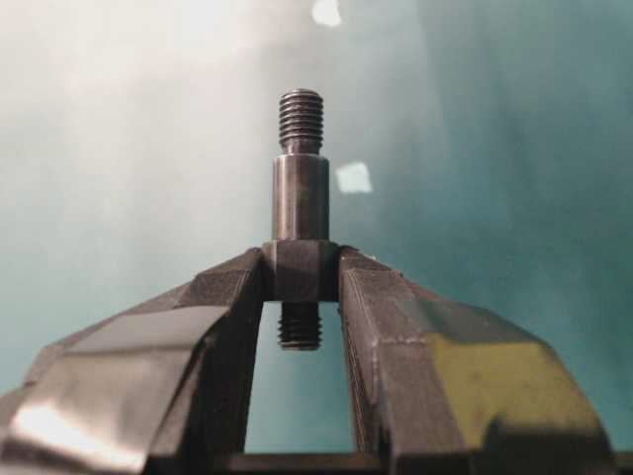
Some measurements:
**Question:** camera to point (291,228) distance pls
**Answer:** 15 cm

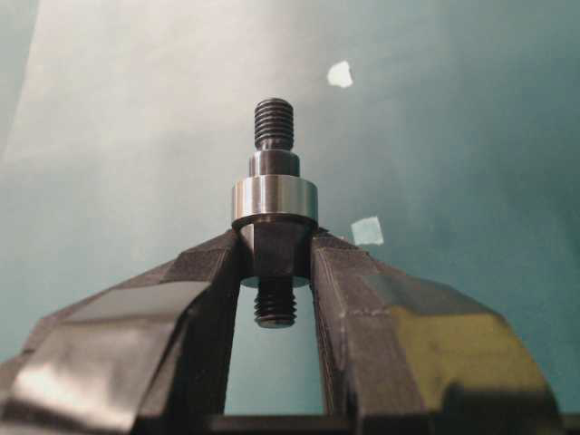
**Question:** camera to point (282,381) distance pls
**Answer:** 22 cm

